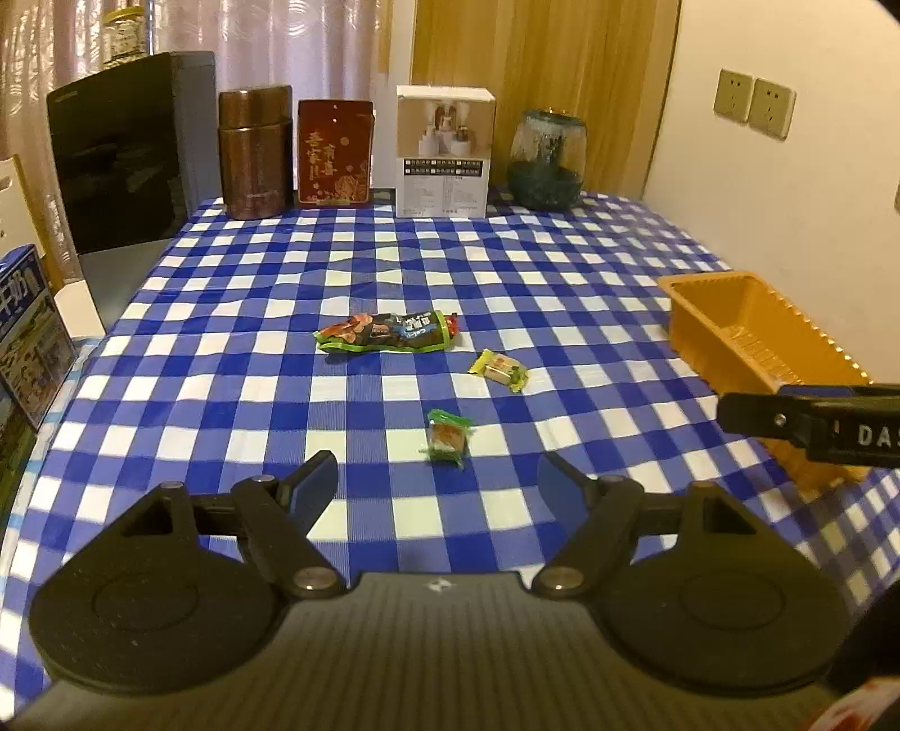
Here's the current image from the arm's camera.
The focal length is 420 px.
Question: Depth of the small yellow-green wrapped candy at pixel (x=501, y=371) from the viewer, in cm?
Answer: 32.3

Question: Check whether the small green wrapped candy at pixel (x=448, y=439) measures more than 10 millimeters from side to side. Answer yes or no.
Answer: yes

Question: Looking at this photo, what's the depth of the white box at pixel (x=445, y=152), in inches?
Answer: 20.3

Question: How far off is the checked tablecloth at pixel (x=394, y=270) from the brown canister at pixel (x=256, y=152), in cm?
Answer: 27.2

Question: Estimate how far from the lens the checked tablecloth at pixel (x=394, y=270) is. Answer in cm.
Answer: 45.0

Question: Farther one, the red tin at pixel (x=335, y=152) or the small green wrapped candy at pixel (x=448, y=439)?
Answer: red tin

